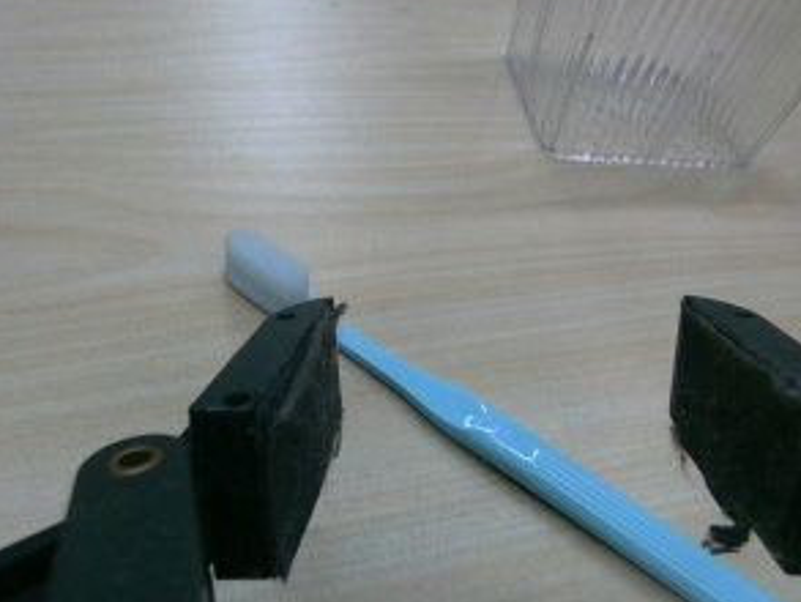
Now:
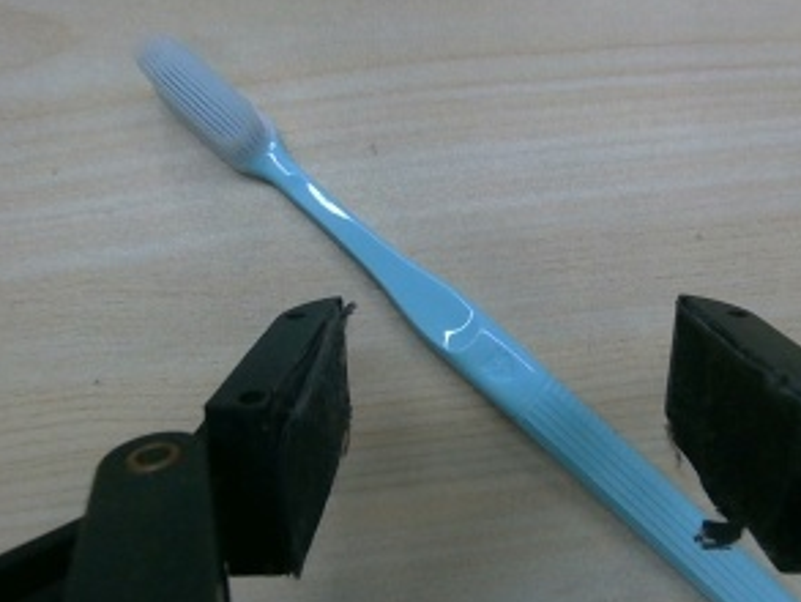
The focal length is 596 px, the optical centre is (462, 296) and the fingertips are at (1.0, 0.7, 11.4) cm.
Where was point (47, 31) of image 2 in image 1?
[143, 247]
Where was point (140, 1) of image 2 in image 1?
[215, 226]
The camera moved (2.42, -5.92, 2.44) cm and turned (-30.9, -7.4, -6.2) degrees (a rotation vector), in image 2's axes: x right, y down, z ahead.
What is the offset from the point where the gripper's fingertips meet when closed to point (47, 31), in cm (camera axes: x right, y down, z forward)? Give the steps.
In image 1: (143, 247)
Lens distortion: small
With the camera's turn undone = (143, 247) rotated by (30.9, 7.4, 6.2) degrees = (204, -154)
Parallax in y = -154 - 31 = -185 px
Pixels from centre = -154 - 296 = -450 px
Depth = (focal length * move down - pixels from centre * move ahead) / parallax = (596 * (-5.92) - (-450) * 2.44) / (-185) = (-3528.32 - (-1098)) / (-185) = -2430.32 / (-185) = 13.1 cm
Right of the camera = (x - centre x) * depth / focal length = (47 - 462) * 13.1 / 596 = -9.1 cm
Down from the camera = (y - centre y) * depth / focal length = (31 - 296) * 13.1 / 596 = -5.8 cm
From the fingertips = (right, down, depth) - fingertips = (-9.1, -5.8, 13.1) - (1.0, 0.7, 11.4) = (-10.1, -6.5, 1.7) cm
If I closed now, would that point be between the fingertips? no
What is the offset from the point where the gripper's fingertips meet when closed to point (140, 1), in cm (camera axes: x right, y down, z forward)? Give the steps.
In image 1: (215, 226)
Lens distortion: small
With the camera's turn undone = (215, 226) rotated by (30.9, 7.4, 6.2) degrees = (282, -180)
Parallax in y = -180 - 1 = -181 px
Pixels from centre = -180 - 296 = -476 px
Depth = (focal length * move down - pixels from centre * move ahead) / parallax = (596 * (-5.92) - (-476) * 2.44) / (-181) = (-3528.32 - (-1161.44)) / (-181) = -2366.88 / (-181) = 13.1 cm
Right of the camera: about -7.2 cm
Down from the camera: about -6.6 cm
From the fingertips = (right, down, depth) - fingertips = (-7.2, -6.6, 13.1) - (1.0, 0.7, 11.4) = (-8.2, -7.3, 1.7) cm
If I closed now, would that point be between the fingertips? no
